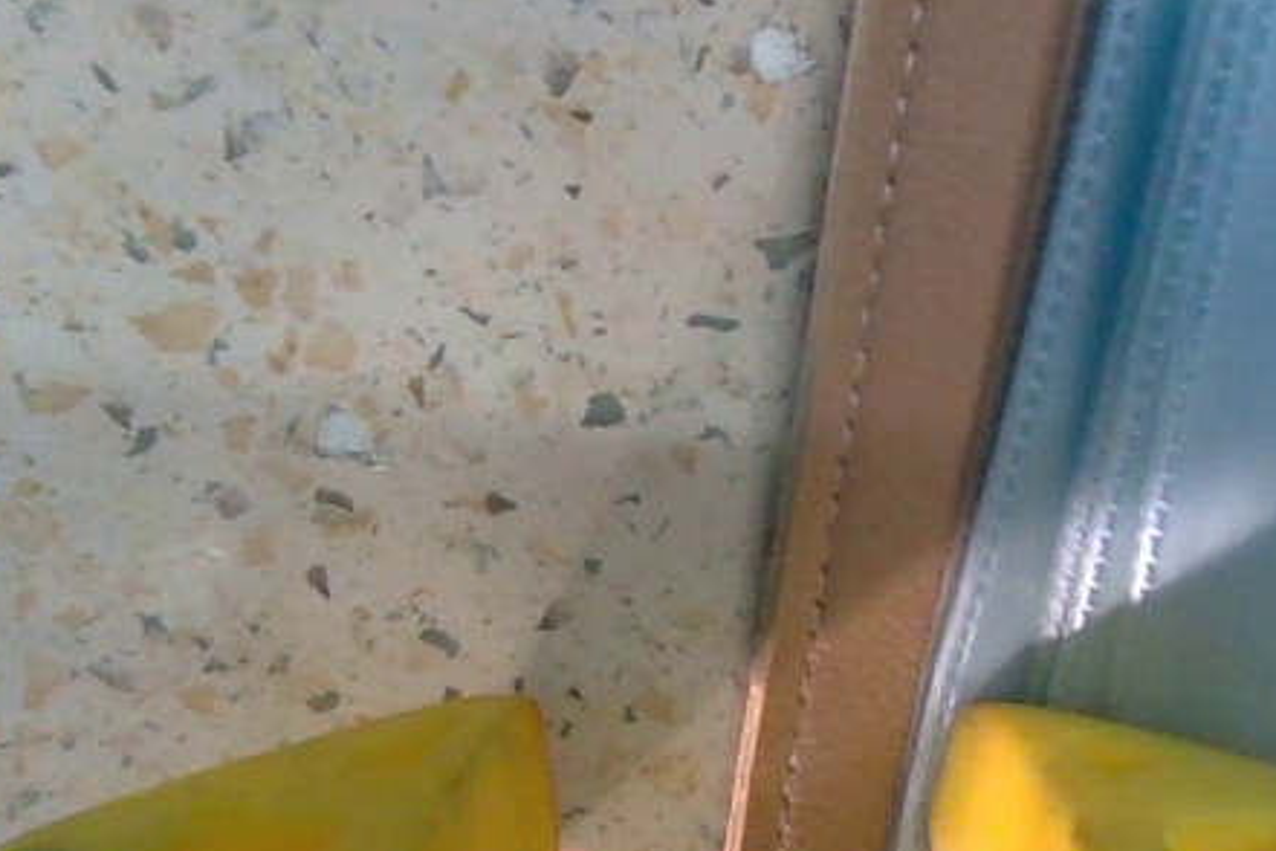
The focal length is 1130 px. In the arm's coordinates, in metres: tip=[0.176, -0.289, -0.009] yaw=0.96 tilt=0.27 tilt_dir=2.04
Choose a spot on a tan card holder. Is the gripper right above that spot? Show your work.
Tan card holder: pixel (840, 513)
Going straight down, the gripper lands at: (762, 751)
Error right in the image ≈ 0.005 m
Error up in the image ≈ 0.023 m
Image right, in the arm's axes = (cos(yaw), sin(yaw)) = (cos(0.96), sin(0.96)) = (0.574, 0.819)
Image up, in the arm's axes = (-sin(yaw), cos(yaw)) = (-0.819, 0.574)
Move = error right · image right + error up · image up = 0.005 · (0.574, 0.819) + 0.023 · (-0.819, 0.574) = (-0.016, 0.017) m
New position = tip + move = (0.176, -0.289) + (-0.016, 0.017) = (0.160, -0.272) m
Distance to move = √((-0.016)² + 0.017²) = 0.023 m
Lined up (within 0.02 m)? 0.023 ≥ 0.02, so no
